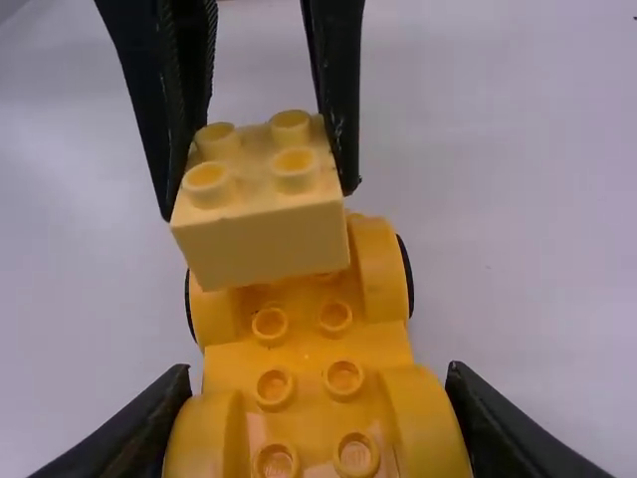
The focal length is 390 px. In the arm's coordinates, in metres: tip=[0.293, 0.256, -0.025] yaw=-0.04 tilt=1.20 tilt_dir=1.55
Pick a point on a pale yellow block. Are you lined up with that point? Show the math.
Pale yellow block: pixel (274, 244)
Going straight down, the gripper lands at: (322, 386)
Error right in the picture ≈ -0.007 m
Error up in the picture ≈ 0.014 m
Picture right, in the arm's axes = (cos(yaw), sin(yaw)) = (cos(-0.04), sin(-0.04)) = (0.999, -0.040)
Picture up, in the arm's axes = (-sin(yaw), cos(yaw)) = (0.040, 0.999)
Move = error right × picture right + error up × picture up = -0.007 × (0.999, -0.040) + 0.014 × (0.040, 0.999) = (-0.006, 0.014) m
Goal = tip + move = (0.293, 0.256) + (-0.006, 0.014) = (0.287, 0.270) m
Length of the move = √((-0.006)² + 0.014²) = 0.015 m
Lined up (within 0.02 m)? 0.015 < 0.02, so yes
